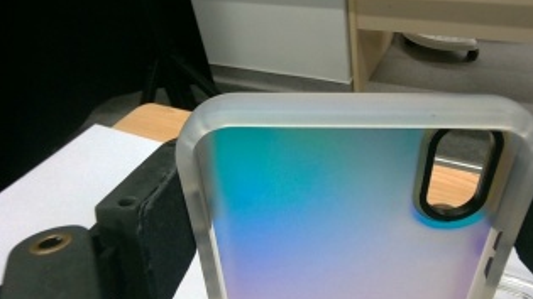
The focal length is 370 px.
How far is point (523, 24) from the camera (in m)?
1.204
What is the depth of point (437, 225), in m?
0.080
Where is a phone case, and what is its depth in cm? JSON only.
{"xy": [329, 254], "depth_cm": 8.3}
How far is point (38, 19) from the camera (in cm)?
119.8
